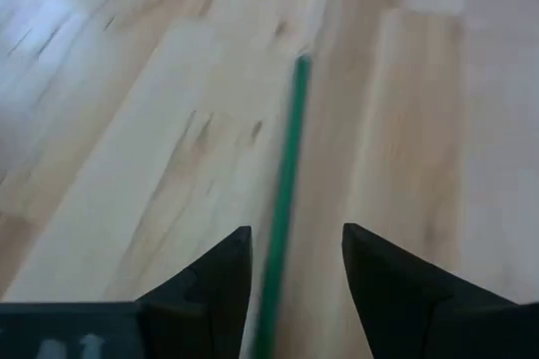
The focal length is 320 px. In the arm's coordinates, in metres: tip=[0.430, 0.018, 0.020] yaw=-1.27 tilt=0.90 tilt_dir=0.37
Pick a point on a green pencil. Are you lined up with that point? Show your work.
Green pencil: pixel (286, 179)
Going straight down, the gripper lands at: (296, 264)
Error right in the image ≈ -0.002 m
Error up in the image ≈ 0.039 m
Image right, in the arm's axes = (cos(yaw), sin(yaw)) = (cos(-1.27), sin(-1.27)) = (0.296, -0.955)
Image up, in the arm's axes = (-sin(yaw), cos(yaw)) = (0.955, 0.296)
Move = error right * image right + error up * image up = -0.002 * (0.296, -0.955) + 0.039 * (0.955, 0.296) = (0.037, 0.013) m
New position = tip + move = (0.430, 0.018) + (0.037, 0.013) = (0.467, 0.031) m
Distance to move = sqrt(0.037^2 + 0.013^2) = 0.039 m
Lined up (within 0.02 m)? 0.039 >= 0.02, so no
